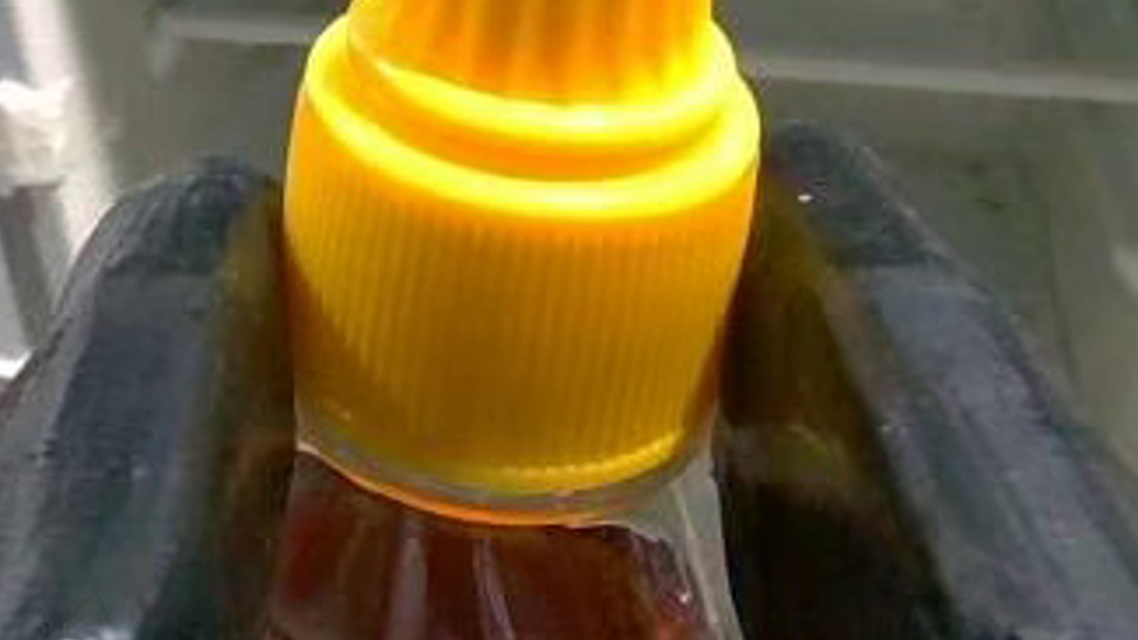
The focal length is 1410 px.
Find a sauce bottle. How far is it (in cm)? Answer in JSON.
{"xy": [523, 166], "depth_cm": 7.3}
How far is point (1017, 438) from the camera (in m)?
0.063
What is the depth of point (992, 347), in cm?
6.8
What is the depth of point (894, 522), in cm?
6.2
